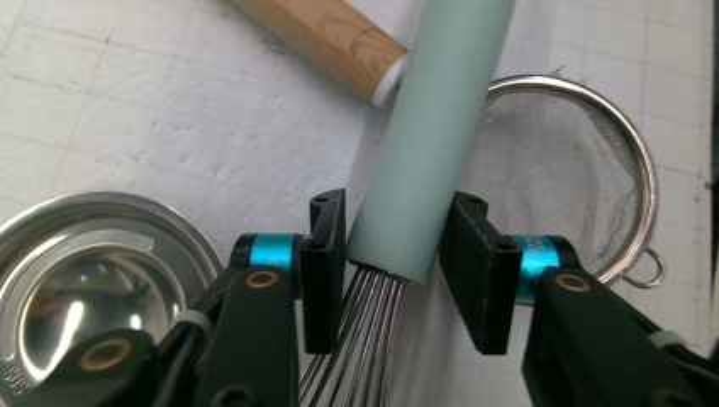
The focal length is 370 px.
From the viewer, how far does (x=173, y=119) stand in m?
0.12

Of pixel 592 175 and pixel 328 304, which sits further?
pixel 592 175

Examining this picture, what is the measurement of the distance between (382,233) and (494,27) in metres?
0.06

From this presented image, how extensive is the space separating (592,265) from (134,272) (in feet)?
0.46

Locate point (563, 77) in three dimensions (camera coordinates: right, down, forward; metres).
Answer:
(0.076, -0.046, 0.135)

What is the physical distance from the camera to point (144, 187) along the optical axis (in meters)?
0.12

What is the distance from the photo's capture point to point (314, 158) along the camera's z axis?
0.400 feet

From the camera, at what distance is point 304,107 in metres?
0.12

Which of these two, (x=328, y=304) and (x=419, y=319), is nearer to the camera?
(x=328, y=304)

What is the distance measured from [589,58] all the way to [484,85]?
0.08 metres

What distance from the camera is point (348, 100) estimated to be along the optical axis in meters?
0.13

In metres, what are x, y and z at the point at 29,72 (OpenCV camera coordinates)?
(-0.109, -0.043, 0.121)

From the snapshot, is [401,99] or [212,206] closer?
[401,99]

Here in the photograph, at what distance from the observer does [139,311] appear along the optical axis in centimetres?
9.6

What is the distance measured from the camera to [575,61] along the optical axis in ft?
0.45

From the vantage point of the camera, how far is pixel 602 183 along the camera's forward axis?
0.13 meters

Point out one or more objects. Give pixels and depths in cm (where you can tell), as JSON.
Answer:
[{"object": "mesh strainer", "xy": [585, 170]}, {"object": "steel ladle", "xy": [77, 262], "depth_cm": 9.9}, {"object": "wooden handle", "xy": [328, 39], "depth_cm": 11.2}, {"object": "whisk", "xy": [436, 128], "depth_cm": 8.2}]

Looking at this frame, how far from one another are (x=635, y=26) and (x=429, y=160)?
0.12 m
